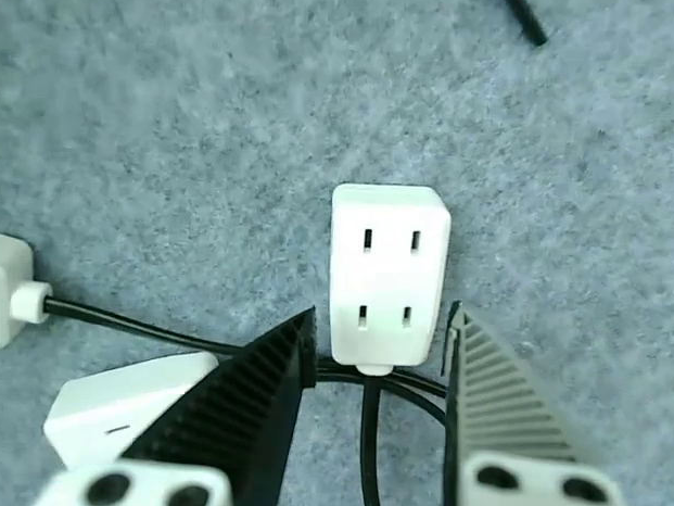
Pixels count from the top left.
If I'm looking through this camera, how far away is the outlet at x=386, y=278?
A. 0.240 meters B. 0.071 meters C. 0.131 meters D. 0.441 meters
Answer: C
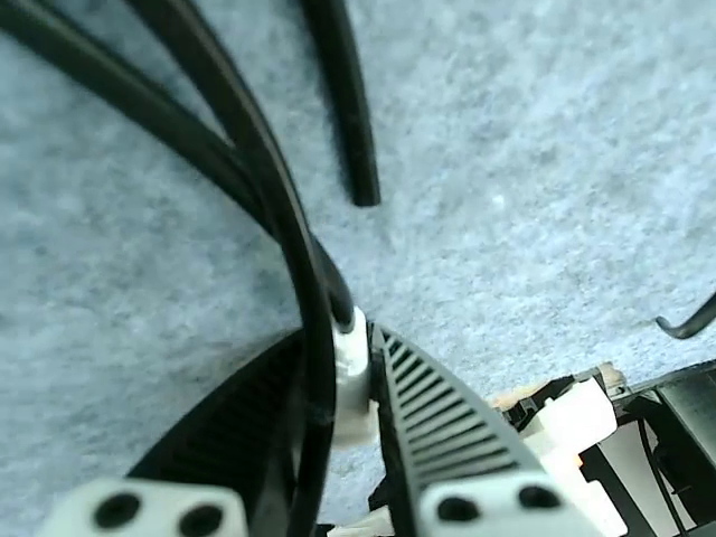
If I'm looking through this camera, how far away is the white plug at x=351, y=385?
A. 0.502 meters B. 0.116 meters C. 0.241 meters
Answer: B
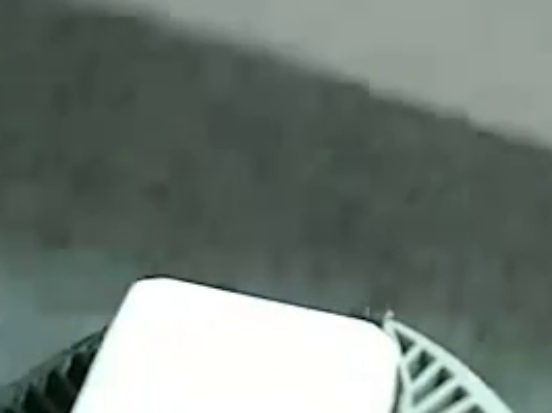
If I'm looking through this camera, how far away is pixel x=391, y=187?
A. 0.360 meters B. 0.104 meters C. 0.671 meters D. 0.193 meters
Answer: A
